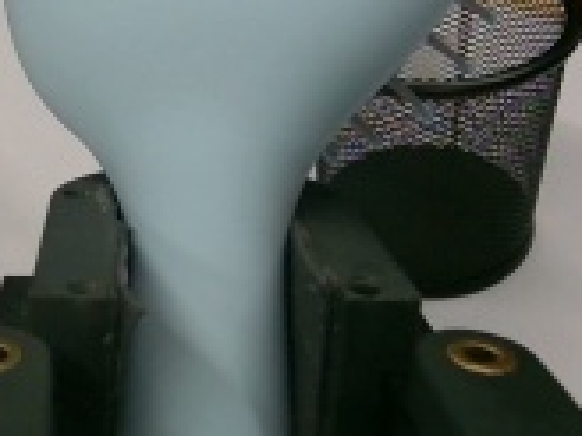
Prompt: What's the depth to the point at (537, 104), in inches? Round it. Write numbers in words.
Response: Ten inches.

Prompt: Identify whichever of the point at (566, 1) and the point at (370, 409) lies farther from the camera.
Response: The point at (566, 1).

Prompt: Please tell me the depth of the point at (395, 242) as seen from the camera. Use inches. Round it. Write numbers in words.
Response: Eleven inches.

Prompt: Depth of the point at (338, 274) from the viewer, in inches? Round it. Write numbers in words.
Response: Three inches.

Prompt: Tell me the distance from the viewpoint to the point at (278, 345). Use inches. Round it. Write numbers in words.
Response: Four inches.

